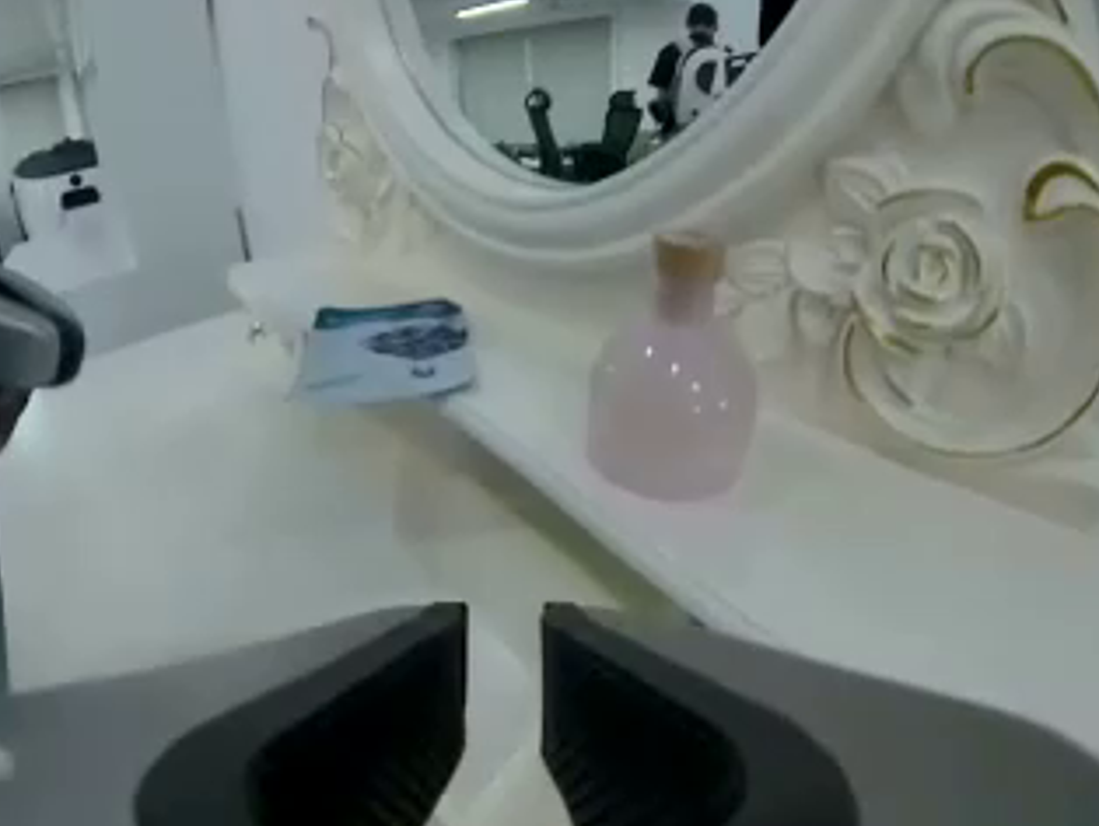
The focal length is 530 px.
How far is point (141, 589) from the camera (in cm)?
27.6
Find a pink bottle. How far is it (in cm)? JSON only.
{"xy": [673, 386], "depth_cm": 21.0}
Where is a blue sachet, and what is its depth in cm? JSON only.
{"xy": [386, 351], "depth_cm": 34.7}
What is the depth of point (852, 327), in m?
0.218
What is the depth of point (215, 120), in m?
1.024
